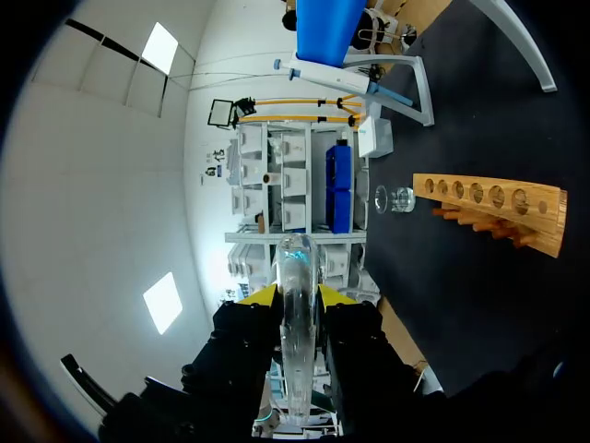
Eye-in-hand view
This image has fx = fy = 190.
1. Which one is less deep in the scene, pixel (317, 222) or the test tube @ (298, 268)?
1. pixel (317, 222)
2. the test tube @ (298, 268)
2
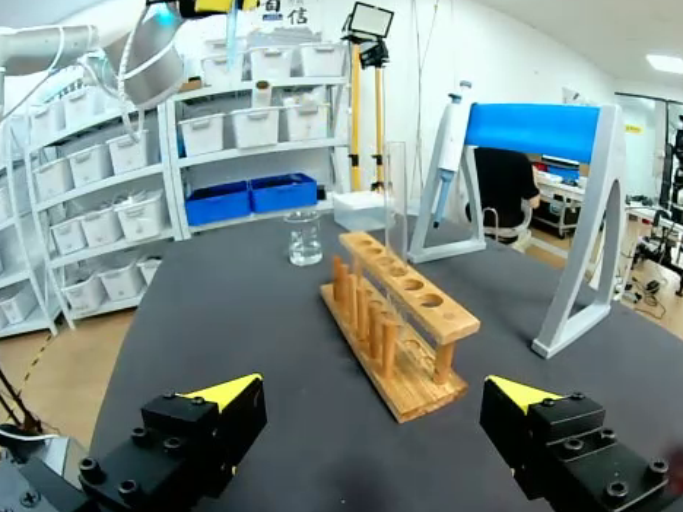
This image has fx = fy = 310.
2. Which one is less deep in the scene, pixel (299, 323) or pixel (485, 43)?
1. pixel (485, 43)
2. pixel (299, 323)
2
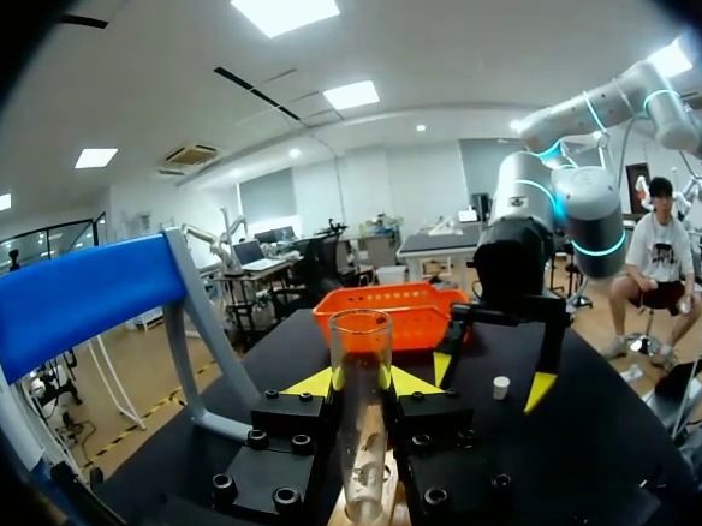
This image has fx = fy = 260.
3. Which one is less deep in the scene, pixel (438, 151) or pixel (476, 411)?
1. pixel (476, 411)
2. pixel (438, 151)
1
